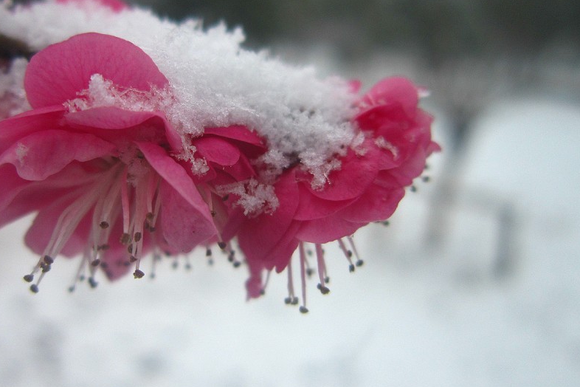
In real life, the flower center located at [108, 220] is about 2 cm long.
